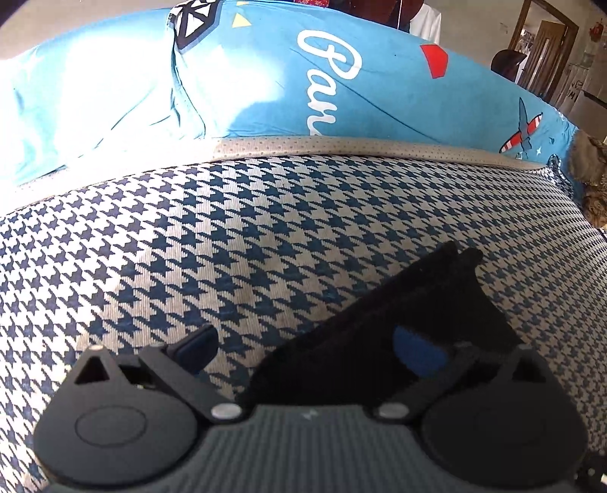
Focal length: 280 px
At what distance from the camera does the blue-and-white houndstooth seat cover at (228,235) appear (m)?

0.217 m

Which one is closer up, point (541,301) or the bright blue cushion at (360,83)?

point (541,301)

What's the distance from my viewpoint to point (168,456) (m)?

0.039 m

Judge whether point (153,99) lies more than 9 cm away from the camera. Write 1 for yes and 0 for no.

1

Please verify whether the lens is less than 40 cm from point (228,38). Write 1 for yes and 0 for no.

1

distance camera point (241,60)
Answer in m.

0.239 m

